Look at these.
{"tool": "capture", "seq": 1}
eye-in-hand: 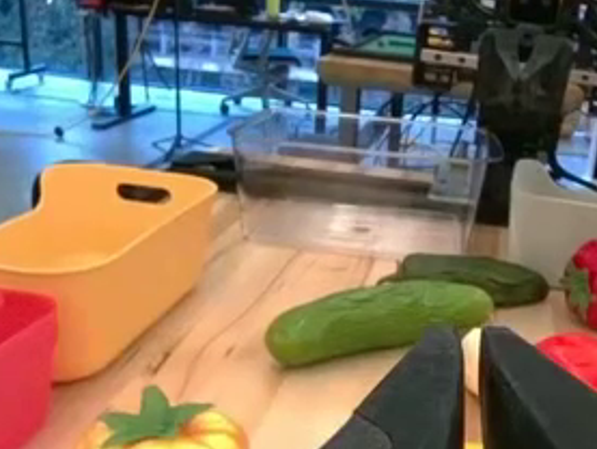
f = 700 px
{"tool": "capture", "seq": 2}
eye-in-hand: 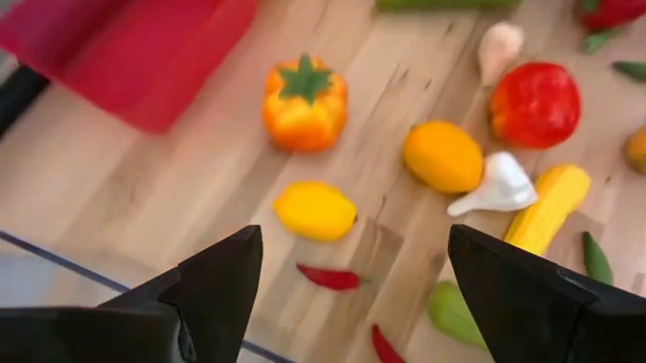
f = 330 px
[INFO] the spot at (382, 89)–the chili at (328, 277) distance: 7.7 inches
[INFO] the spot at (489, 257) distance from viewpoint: 3.3 inches
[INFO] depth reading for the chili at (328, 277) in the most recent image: 11.1 inches
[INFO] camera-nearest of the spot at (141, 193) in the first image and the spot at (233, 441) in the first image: The spot at (233, 441) in the first image
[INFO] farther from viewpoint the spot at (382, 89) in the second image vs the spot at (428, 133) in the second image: The spot at (382, 89) in the second image
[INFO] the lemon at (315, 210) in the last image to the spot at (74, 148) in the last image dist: 8.9 inches
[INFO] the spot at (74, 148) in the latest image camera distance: 11.5 inches
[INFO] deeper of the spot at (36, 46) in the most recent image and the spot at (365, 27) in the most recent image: The spot at (365, 27) in the most recent image
